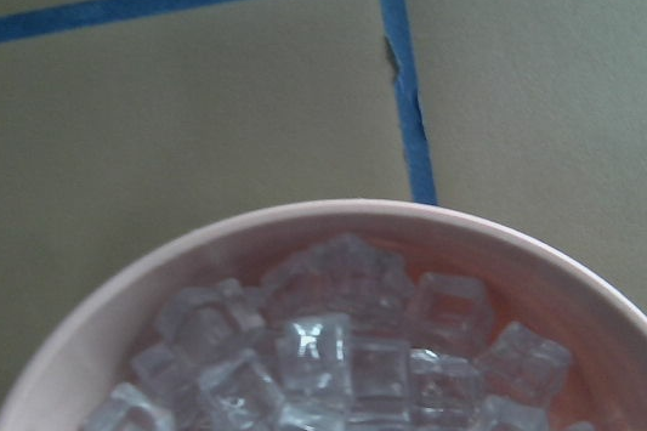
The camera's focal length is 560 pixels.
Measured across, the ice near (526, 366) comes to 1 inch.
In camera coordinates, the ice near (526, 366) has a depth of 7 inches.
